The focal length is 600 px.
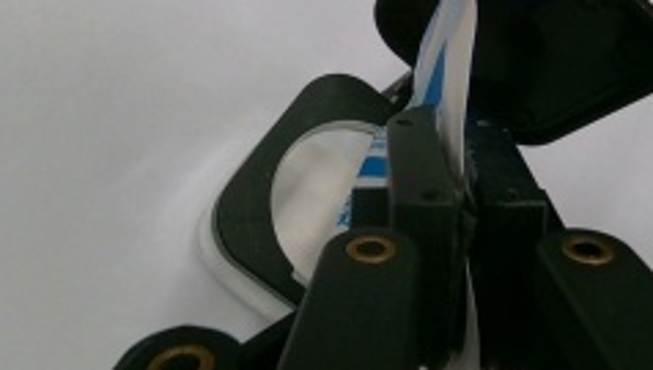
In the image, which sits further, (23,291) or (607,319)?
(23,291)

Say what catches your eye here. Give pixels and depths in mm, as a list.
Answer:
- black container (253,212): 183 mm

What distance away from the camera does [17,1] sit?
0.830 feet

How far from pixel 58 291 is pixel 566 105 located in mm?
196

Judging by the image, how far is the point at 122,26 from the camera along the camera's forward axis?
0.864 feet

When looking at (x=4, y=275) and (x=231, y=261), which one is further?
(x=4, y=275)

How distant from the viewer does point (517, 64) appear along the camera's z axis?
172 millimetres

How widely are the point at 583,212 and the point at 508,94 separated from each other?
165 mm

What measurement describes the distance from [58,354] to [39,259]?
0.037m

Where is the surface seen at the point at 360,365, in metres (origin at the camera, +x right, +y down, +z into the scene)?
(0.003, 0.018, 0.059)

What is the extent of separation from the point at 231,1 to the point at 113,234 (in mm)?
118

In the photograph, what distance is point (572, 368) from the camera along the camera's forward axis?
7.0 cm

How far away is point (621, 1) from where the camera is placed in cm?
13.9

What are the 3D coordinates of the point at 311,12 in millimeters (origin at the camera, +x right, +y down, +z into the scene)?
(-7, -86, 292)

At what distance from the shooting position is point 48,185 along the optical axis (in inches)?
9.61

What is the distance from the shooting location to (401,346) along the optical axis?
2.39 inches

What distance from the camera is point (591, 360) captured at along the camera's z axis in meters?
0.060

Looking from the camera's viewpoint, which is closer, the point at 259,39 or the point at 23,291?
the point at 23,291
